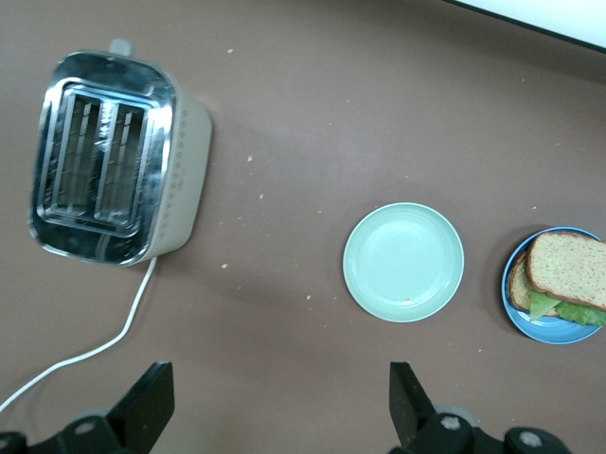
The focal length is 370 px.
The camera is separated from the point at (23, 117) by 601 millimetres.
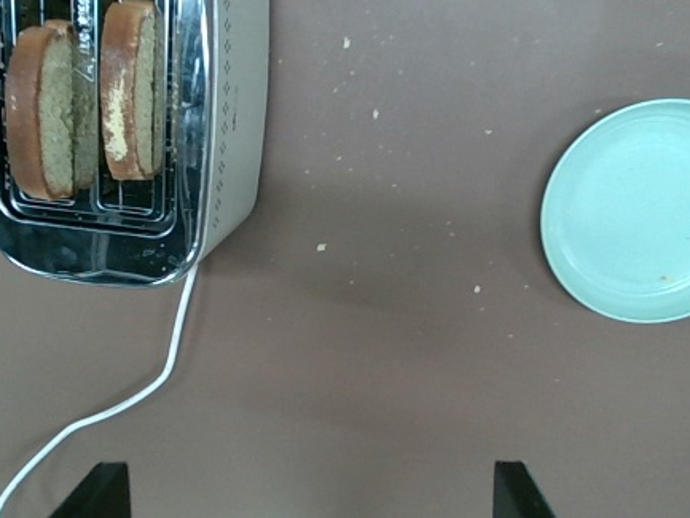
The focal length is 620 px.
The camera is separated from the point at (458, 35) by 516 millimetres.
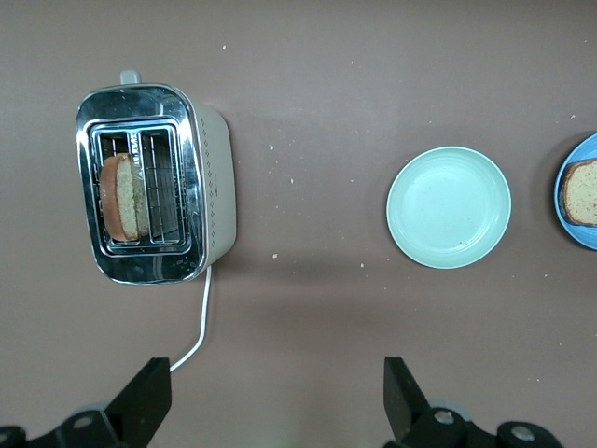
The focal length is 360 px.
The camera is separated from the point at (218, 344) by 660 millimetres.
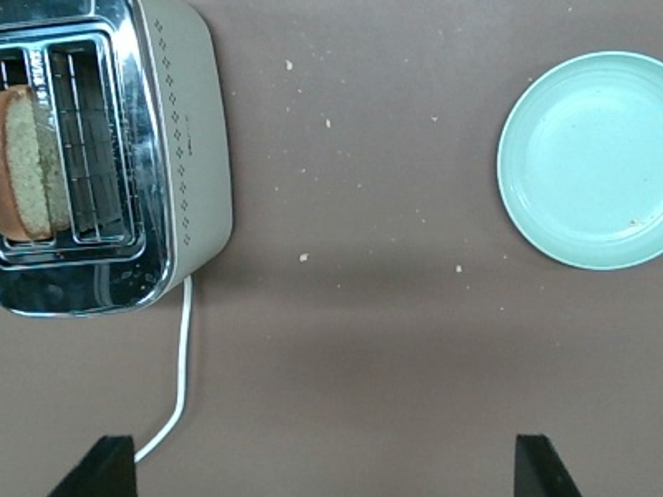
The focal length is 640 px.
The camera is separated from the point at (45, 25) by 431 millimetres.
